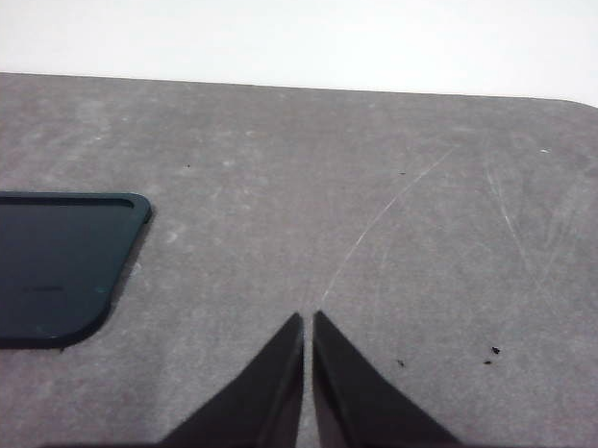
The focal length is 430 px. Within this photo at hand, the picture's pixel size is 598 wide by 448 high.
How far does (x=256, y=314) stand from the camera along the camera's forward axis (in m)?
0.281

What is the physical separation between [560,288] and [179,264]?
0.281 m

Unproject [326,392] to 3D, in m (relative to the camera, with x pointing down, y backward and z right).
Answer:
(0.036, -0.094, 0.006)

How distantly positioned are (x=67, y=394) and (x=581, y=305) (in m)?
0.331

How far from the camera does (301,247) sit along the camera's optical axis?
0.344 meters

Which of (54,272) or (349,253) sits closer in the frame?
(54,272)

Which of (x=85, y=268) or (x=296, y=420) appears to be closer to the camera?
(x=296, y=420)

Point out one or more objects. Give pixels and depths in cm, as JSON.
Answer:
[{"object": "flat black plate", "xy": [53, 262], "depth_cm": 30.8}]

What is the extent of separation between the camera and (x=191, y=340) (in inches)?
10.29

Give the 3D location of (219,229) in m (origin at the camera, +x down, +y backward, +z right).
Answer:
(0.004, -0.359, -0.066)

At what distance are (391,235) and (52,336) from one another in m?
0.254

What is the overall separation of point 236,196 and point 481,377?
251 mm

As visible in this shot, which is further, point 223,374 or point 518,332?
point 518,332

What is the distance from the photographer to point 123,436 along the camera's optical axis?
0.211 m

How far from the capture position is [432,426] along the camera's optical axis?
7.0 cm

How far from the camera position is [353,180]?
0.444 metres

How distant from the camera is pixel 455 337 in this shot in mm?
274

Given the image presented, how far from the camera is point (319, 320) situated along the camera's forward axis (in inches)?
4.53
